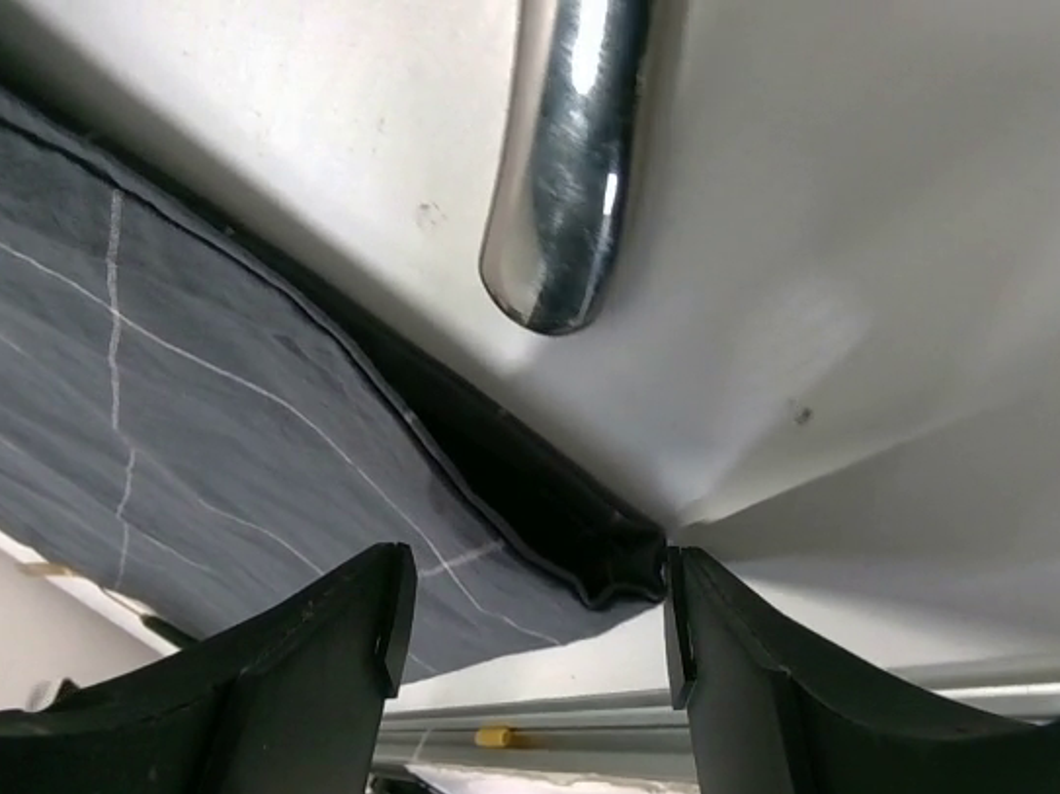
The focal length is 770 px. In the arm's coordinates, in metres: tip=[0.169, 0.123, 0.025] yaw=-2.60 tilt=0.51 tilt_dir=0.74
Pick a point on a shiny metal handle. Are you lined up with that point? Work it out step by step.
Shiny metal handle: at (559, 176)
Going straight down, the gripper lands at: (535, 560)
Gap right in the picture ≈ 0.000 m
Gap up in the picture ≈ 0.077 m
Picture right, in the arm's axes = (cos(yaw), sin(yaw)) = (cos(-2.60), sin(-2.60)) = (-0.857, -0.516)
Picture up, in the arm's axes = (-sin(yaw), cos(yaw)) = (0.516, -0.857)
Move = gap right × picture right + gap up × picture up = 0.000 × (-0.857, -0.516) + 0.077 × (0.516, -0.857) = (0.040, -0.066) m
New position = tip + move = (0.169, 0.123) + (0.040, -0.066) = (0.209, 0.057) m
Length of the move = √(0.040² + (-0.066)²) = 0.077 m
Lined up (within 0.02 m)? 0.077 ≥ 0.02, so no
